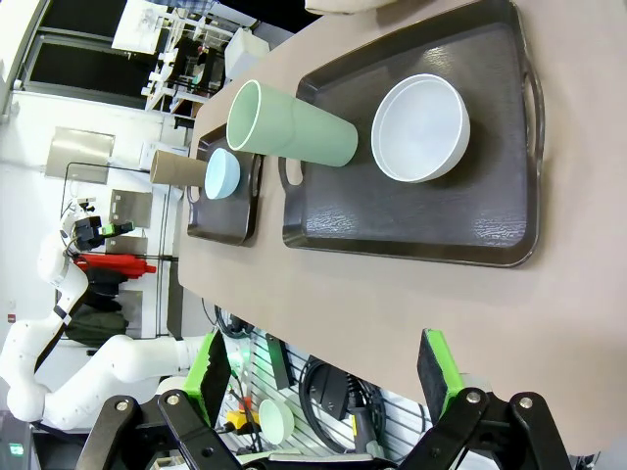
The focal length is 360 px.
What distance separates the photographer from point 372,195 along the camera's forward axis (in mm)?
445

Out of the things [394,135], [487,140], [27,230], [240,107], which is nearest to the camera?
[487,140]

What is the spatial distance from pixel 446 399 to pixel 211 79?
3290 mm

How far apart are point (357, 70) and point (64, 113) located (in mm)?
4382

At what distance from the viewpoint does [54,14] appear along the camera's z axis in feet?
9.681

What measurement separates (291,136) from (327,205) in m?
0.138

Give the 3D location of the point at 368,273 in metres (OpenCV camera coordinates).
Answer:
(0.064, 0.040, 0.448)

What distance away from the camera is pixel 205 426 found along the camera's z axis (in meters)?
0.095

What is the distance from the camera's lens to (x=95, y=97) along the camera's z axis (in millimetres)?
3536

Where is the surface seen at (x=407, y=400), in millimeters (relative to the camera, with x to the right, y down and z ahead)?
(151, 269, 551)

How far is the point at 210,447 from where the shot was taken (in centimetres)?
8.6

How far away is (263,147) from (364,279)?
0.207 meters

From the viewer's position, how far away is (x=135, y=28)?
2.472 meters

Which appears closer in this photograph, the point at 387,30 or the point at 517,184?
the point at 517,184

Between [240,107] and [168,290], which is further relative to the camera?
[168,290]

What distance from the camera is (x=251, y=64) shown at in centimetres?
253.5

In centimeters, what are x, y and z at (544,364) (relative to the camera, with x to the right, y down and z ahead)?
(20.3, 11.0, 26.1)

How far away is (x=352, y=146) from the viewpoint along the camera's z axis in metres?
0.469

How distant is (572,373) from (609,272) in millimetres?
92

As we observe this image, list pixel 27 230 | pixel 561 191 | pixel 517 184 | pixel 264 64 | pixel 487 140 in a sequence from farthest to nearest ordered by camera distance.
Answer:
pixel 27 230
pixel 264 64
pixel 487 140
pixel 517 184
pixel 561 191

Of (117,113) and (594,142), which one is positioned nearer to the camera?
(594,142)

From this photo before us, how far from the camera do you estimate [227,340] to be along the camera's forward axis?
1.007 metres

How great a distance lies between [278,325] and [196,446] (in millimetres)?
527
